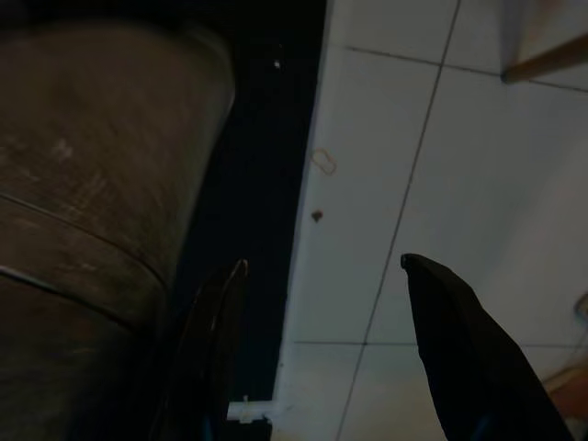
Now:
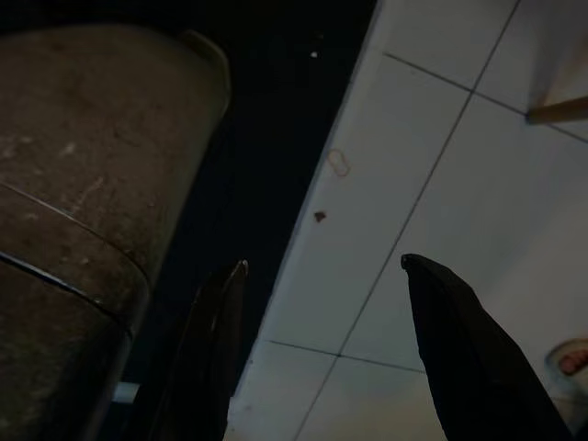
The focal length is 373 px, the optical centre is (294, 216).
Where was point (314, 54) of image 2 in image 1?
[277, 64]
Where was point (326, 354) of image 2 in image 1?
[352, 344]
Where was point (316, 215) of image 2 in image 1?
[313, 216]
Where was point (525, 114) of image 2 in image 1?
[500, 75]
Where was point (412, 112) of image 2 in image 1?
[386, 98]
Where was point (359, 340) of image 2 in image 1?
[382, 326]
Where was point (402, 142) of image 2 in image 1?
[382, 129]
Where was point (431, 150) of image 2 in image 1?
[412, 130]
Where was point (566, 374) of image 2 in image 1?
out of view
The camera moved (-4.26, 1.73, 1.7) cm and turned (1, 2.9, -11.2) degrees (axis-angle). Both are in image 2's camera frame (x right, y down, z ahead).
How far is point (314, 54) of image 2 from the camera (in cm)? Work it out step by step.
In image 1: (277, 64)
Lens distortion: small
With the camera's turn undone = (277, 64) rotated by (-1, -2.9, 11.2) degrees = (287, 69)
Disparity in x = 287 − 314 = -27 px
Pixels from centre = 287 − 294 = -7 px
Depth = (focal length × move right − pixels from centre × move ahead) / disparity = (373 × (-4.26) − (-7) × 1.7) / (-27) = (-1588.98 − (-11.9)) / (-27) = -1577.08 / (-27) = 58.4 cm
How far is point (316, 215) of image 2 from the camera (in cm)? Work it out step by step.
In image 1: (313, 216)
Lens distortion: small
With the camera's turn undone = (313, 216) rotated by (-1, -2.9, 11.2) degrees = (293, 224)
Disparity in x = 293 − 316 = -23 px
Pixels from centre = 293 − 294 = -1 px
Depth = (focal length × move right − pixels from centre × move ahead) / disparity = (373 × (-4.26) − (-1) × 1.7) / (-23) = (-1588.98 − (-1.7)) / (-23) = -1587.28 / (-23) = 69.0 cm
